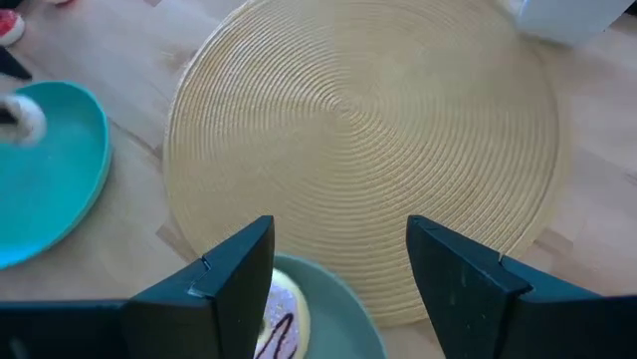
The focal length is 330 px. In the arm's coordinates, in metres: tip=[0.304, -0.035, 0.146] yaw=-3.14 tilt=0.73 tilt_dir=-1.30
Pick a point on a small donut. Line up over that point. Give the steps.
Small donut: at (284, 335)
Spot straight below the gripper: (377, 268)
Offset right in the picture ≈ -0.063 m
Offset up in the picture ≈ -0.046 m
Picture right, in the arm's axes = (cos(yaw), sin(yaw)) = (cos(-3.14), sin(-3.14)) = (-1.000, -0.002)
Picture up, in the arm's axes = (-sin(yaw), cos(yaw)) = (0.002, -1.000)
Move = offset right × picture right + offset up × picture up = -0.063 × (-1.000, -0.002) + (-0.046) × (0.002, -1.000) = (0.063, 0.046) m
New position = tip + move = (0.304, -0.035) + (0.063, 0.046) = (0.367, 0.011) m
Length of the move = √(0.063² + 0.046²) = 0.078 m
Lined up already (within 0.02 m)? 0.078 ≥ 0.02, so no
